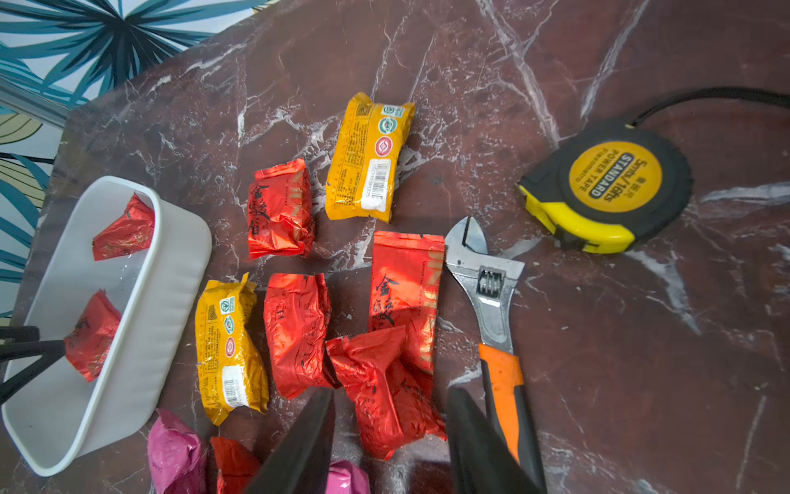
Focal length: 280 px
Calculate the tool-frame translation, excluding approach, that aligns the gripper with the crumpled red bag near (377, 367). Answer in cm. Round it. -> left by 1 centimeter, down by 5 centimeters
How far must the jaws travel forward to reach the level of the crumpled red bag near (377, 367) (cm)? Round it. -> 5 centimeters
